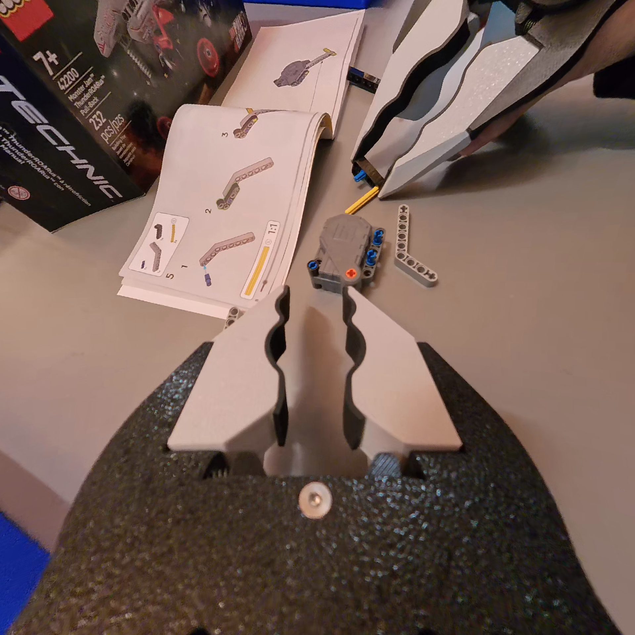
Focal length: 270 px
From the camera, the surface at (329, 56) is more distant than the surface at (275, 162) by 0.070 m.
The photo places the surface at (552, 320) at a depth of 0.154 m.
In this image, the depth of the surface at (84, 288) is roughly 0.209 m.
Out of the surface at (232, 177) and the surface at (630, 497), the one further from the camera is the surface at (232, 177).
